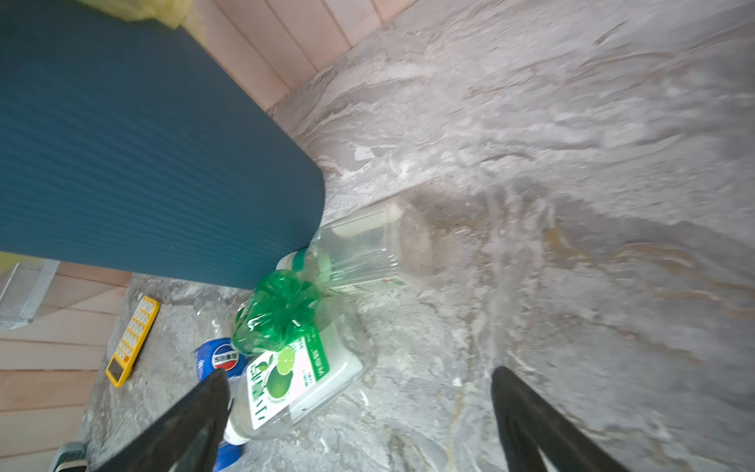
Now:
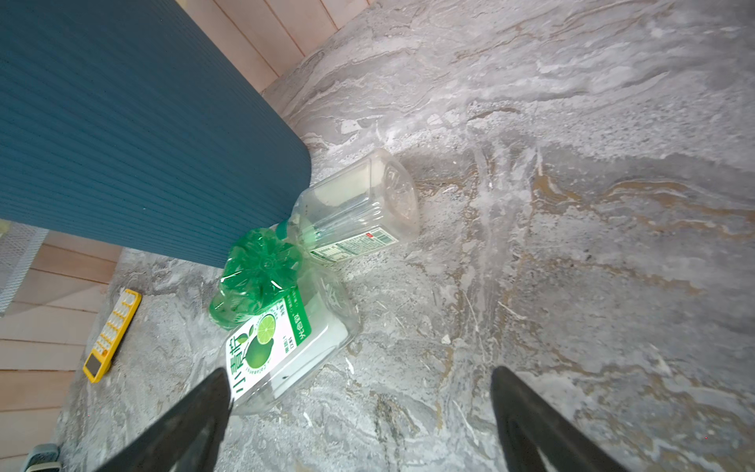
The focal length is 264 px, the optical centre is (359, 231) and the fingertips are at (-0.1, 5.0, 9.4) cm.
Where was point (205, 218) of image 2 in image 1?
[226, 250]
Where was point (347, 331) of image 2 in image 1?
[361, 365]
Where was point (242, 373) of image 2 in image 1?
[264, 401]
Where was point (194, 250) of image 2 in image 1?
[212, 275]
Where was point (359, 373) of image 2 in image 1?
[373, 406]
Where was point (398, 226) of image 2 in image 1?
[412, 271]
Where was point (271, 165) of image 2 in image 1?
[288, 196]
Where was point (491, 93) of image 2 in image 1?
[505, 135]
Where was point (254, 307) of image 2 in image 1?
[277, 346]
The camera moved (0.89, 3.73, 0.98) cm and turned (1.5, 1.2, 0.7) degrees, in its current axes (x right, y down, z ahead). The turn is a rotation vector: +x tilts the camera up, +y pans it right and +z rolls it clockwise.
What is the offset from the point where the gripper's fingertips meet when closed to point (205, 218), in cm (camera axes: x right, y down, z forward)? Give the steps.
In image 1: (226, 250)
Lens distortion: small
Corrected for the turn = (226, 250) rotated by (-1.5, -1.2, -0.7) degrees = (219, 259)
Disparity in y = 259 - 218 = 41 px
Pixels from centre = 259 - 231 = 28 px
Depth = (focal length * move down - pixels from centre * move ahead) / disparity = (264 * 3.73 - 28 * 0.98) / 41 = (984.72 - 27.44) / 41 = 957.28 / 41 = 23.3 cm
Right of the camera: about -13.4 cm
Down from the camera: about -1.1 cm
Offset = (right, down, depth) - fingertips = (-13.4, -1.1, 23.3) - (-0.1, 5.0, 9.4) = (-13.3, -6.1, 13.9) cm
Is that point where the fingertips would close? no
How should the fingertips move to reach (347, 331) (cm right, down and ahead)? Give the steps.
In image 1: (361, 365)
Lens distortion: small
Corrected for the turn = (361, 365) rotated by (-1.5, -1.2, -0.7) degrees = (357, 374)
Disparity in y = 374 - 331 = 43 px
Pixels from centre = 374 - 231 = 143 px
Depth = (focal length * move down - pixels from centre * move ahead) / disparity = (264 * 3.73 - 143 * 0.98) / 43 = (984.72 - 140.14) / 43 = 844.58 / 43 = 19.6 cm
Right of the camera: about -0.9 cm
Down from the camera: about 7.0 cm
Offset = (right, down, depth) - fingertips = (-0.9, 7.0, 19.6) - (-0.1, 5.0, 9.4) = (-0.8, 2.0, 10.2) cm
Is that point where the fingertips would close? no
